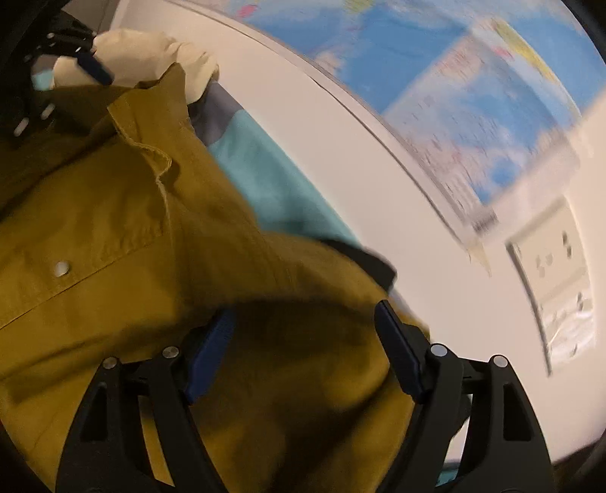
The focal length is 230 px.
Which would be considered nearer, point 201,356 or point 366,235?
point 201,356

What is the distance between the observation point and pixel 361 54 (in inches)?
9.06

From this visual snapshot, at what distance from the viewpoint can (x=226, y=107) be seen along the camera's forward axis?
0.972 ft

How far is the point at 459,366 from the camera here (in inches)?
2.47

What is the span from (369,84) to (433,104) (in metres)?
0.092

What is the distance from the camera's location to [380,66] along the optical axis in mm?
229

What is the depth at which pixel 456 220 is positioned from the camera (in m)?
0.258

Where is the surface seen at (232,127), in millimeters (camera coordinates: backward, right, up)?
(-299, -104, 181)

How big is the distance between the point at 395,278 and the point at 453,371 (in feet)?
0.641

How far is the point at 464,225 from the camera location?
254 mm

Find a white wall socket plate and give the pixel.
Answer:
(553, 273)

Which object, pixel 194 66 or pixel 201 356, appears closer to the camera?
pixel 201 356

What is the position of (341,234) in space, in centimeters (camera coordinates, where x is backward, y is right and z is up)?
(-25.7, 4.2, 1.8)

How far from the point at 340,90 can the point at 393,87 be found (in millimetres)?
74

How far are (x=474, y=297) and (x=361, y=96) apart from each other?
0.321 meters

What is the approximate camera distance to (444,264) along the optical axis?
0.843 ft

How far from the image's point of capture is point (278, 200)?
0.280 metres

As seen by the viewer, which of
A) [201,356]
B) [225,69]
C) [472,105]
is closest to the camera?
[201,356]
